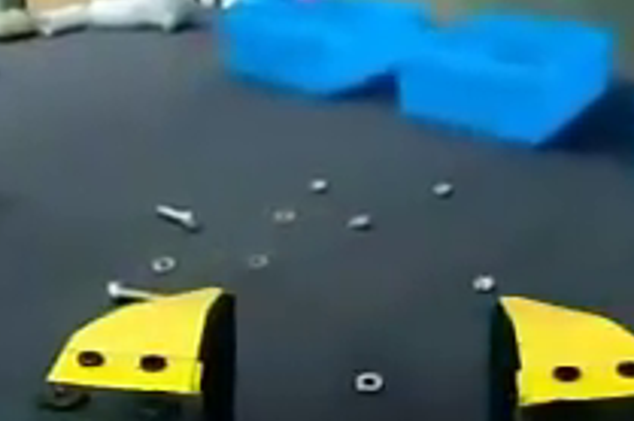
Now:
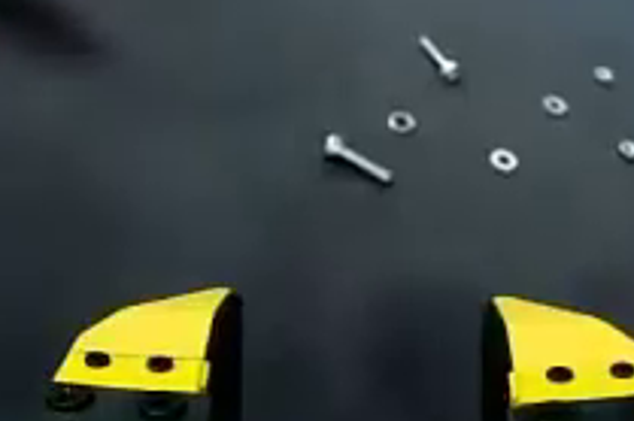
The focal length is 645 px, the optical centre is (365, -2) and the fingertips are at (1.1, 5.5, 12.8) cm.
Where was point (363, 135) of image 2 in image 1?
[136, 279]
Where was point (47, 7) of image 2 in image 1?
out of view
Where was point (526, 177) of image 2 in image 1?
[280, 266]
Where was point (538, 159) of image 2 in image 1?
[284, 252]
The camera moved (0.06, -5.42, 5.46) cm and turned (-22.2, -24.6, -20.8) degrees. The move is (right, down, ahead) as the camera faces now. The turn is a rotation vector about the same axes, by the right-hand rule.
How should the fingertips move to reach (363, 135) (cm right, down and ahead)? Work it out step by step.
Same point in image 1: (136, 279)
Lens distortion: too large to triangulate
Depth by eye ~ 23.2 cm
Right of the camera = (x - centre x) * depth / focal length = (363 - 365) * 23.2 / 645 = -0.1 cm
Down from the camera = (y - centre y) * depth / focal length = (135 - (-2)) * 23.2 / 645 = 4.9 cm
Offset = (right, down, depth) - fingertips = (-0.1, 4.9, 23.2) - (1.1, 5.5, 12.8) = (-1.2, -0.6, 10.4) cm
Is that point where the fingertips would close? no
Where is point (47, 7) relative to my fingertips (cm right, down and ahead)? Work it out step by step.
Same point in image 1: out of view, so can't triangulate
Depth by eye ~ 25.3 cm
Right of the camera ~ -13.7 cm
Down from the camera ~ 0.4 cm
Offset = (right, down, depth) - fingertips = (-13.7, 0.4, 25.3) - (1.1, 5.5, 12.8) = (-14.8, -5.1, 12.5) cm
Is that point where the fingertips would close? no
